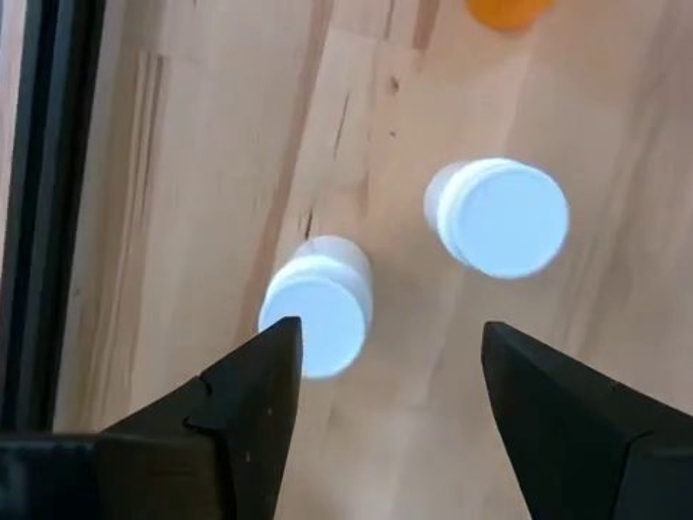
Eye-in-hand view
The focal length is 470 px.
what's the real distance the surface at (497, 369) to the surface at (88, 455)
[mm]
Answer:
81
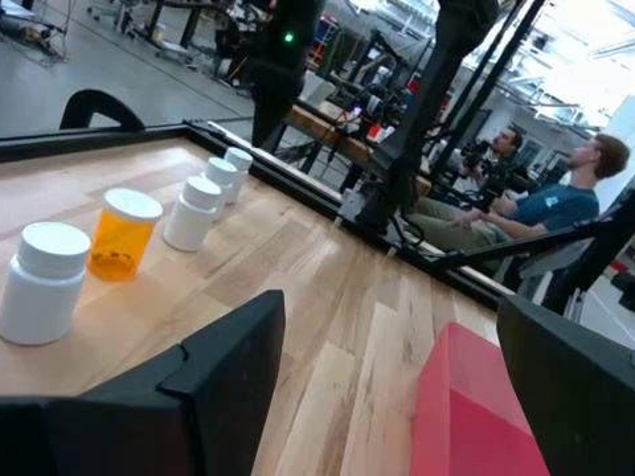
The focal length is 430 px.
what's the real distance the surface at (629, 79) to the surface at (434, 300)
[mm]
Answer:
4953
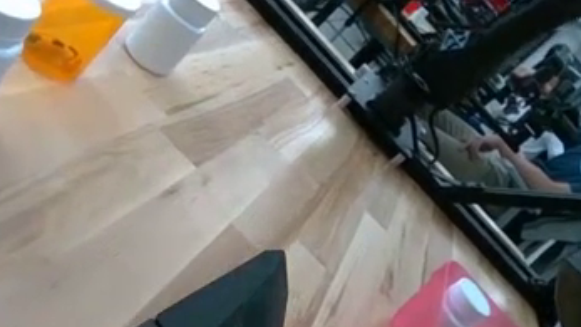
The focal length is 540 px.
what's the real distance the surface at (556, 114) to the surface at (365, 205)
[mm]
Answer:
1814
